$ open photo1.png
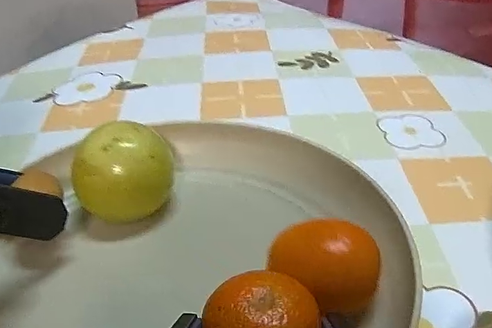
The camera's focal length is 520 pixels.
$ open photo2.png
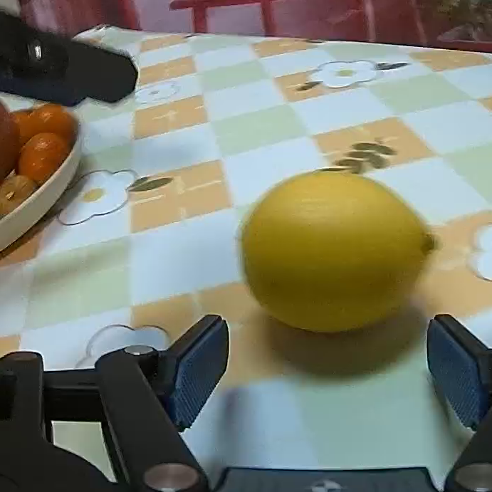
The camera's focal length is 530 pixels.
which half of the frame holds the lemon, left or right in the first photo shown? left
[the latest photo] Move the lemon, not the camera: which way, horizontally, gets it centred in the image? left
